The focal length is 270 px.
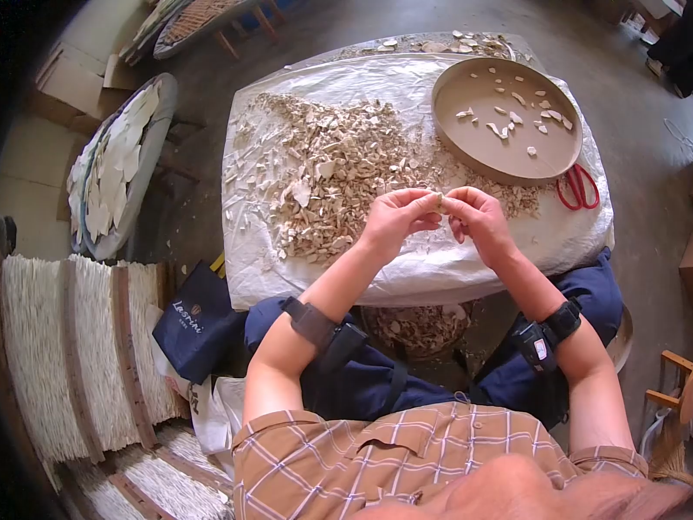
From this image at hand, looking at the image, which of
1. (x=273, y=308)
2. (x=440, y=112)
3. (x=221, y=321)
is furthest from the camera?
(x=221, y=321)

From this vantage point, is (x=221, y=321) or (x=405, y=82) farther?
(x=221, y=321)

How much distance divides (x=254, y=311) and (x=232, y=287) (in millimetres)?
217

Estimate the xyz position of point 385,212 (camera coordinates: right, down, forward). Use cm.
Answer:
(4.6, -5.9, 32.0)

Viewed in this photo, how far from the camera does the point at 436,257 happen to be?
428mm

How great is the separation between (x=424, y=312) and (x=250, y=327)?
44.9 cm

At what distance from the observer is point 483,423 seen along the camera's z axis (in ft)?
0.76

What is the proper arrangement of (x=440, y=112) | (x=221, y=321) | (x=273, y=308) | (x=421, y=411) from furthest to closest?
(x=221, y=321) → (x=440, y=112) → (x=273, y=308) → (x=421, y=411)

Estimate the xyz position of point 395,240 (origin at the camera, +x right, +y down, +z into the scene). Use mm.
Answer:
(59, -24, 320)

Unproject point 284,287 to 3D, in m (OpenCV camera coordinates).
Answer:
(-0.121, 0.053, 0.508)

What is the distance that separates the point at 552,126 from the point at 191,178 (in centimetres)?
133.4

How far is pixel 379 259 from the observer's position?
1.047 feet

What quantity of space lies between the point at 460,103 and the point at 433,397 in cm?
57.0

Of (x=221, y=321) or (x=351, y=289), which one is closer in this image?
(x=351, y=289)

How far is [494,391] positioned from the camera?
0.37m

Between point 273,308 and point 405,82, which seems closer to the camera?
point 273,308

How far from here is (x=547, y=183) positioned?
14.65 inches

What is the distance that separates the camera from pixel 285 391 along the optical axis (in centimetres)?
27.6

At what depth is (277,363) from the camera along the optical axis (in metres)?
0.29

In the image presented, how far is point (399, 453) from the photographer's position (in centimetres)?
20.0

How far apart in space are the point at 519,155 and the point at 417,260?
278 mm

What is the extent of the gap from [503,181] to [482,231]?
198 millimetres

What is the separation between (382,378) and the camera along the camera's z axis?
1.372 feet
